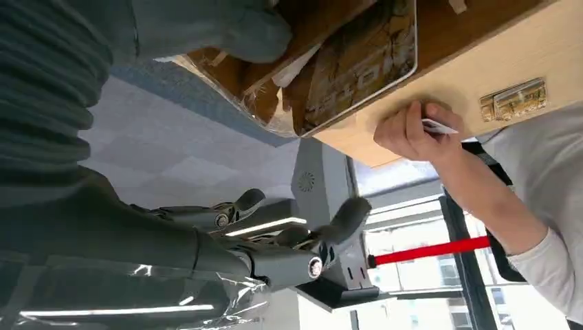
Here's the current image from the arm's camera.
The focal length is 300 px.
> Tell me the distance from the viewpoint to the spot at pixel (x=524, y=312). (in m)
Around 2.545 m.
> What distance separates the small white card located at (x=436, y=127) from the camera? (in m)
Around 0.372 m.
